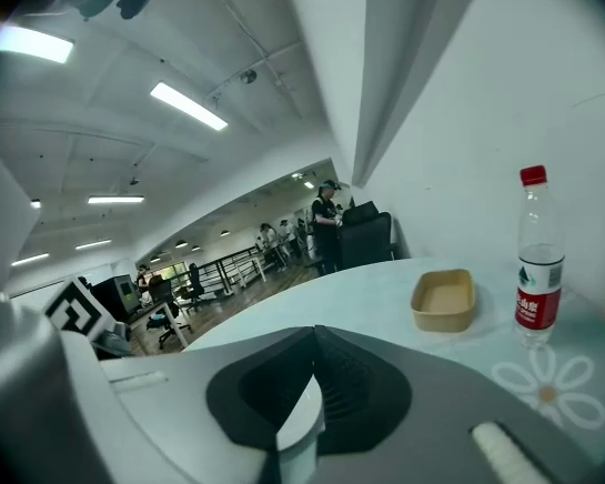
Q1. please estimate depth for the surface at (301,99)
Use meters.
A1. ~2.32 meters

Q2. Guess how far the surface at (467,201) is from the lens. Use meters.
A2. ~0.41 meters

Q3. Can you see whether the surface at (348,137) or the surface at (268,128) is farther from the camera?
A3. the surface at (268,128)

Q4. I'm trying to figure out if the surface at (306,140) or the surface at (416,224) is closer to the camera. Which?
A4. the surface at (416,224)

